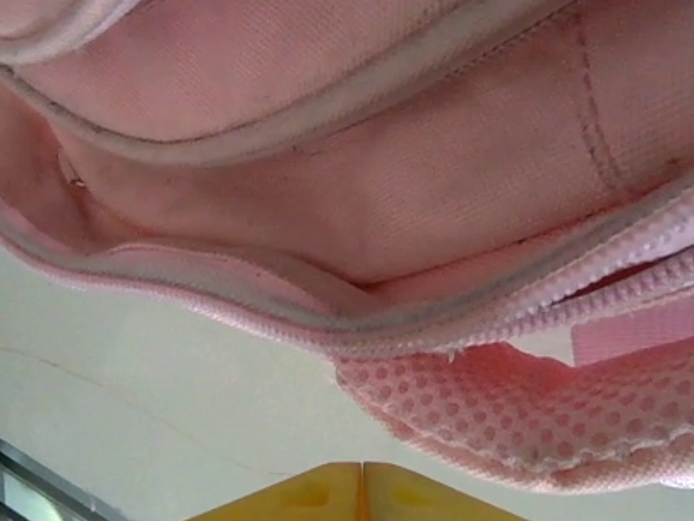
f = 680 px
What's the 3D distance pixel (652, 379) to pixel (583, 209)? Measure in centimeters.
The direct distance between pixel (652, 379) and pixel (583, 209) works out to 2.6 cm.
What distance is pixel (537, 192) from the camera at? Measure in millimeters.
From where the picture was taken, pixel (537, 192) is about 93 mm away.
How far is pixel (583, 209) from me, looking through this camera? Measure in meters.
Along the camera's viewing axis, pixel (583, 209) is 0.091 m out.
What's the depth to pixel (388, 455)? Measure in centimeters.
From the viewpoint of this photo, pixel (388, 455) is 19.6 cm away.
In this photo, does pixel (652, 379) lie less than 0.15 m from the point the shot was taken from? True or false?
True.
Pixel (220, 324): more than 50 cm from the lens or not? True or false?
False.
